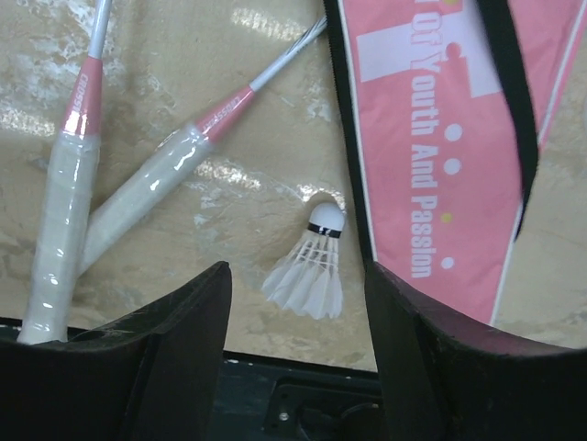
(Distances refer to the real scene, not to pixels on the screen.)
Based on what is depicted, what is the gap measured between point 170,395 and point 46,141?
248 millimetres

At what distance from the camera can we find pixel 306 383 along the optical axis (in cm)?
35.4

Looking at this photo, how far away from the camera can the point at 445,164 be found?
0.267m

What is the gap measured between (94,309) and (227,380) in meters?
0.135

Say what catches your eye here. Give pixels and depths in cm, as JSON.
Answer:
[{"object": "white shuttlecock", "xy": [312, 270], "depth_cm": 26.3}, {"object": "bag", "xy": [440, 120], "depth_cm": 25.4}]

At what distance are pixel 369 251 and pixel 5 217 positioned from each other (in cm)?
27.8

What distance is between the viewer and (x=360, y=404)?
14.20 inches

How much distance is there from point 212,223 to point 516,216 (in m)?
0.244

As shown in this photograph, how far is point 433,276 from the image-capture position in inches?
11.65

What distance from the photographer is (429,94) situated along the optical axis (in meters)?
0.247

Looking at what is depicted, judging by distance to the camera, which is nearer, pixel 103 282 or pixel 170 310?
pixel 170 310

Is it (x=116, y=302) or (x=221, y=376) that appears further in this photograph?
(x=221, y=376)

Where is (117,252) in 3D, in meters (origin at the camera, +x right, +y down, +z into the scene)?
(-0.146, 0.021, 0.287)

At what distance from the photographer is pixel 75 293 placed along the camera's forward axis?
29.7 cm

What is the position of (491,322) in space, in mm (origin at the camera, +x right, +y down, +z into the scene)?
(172, 87, 322)

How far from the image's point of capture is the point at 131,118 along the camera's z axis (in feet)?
0.821

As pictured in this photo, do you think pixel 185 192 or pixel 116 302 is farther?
pixel 116 302

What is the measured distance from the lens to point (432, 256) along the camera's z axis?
0.289m
